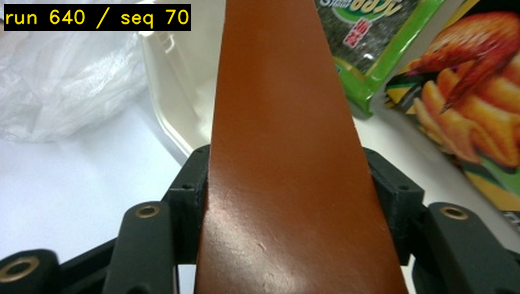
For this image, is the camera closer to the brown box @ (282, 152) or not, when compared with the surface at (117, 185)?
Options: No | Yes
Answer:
Yes
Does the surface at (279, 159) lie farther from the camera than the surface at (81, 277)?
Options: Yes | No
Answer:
Yes
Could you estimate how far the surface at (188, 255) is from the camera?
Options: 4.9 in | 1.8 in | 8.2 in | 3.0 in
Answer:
3.0 in
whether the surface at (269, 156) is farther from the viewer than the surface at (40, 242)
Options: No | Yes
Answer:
No
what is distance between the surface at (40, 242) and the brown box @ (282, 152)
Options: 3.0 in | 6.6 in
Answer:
6.6 in
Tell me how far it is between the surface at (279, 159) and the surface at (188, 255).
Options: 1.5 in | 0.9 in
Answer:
1.5 in
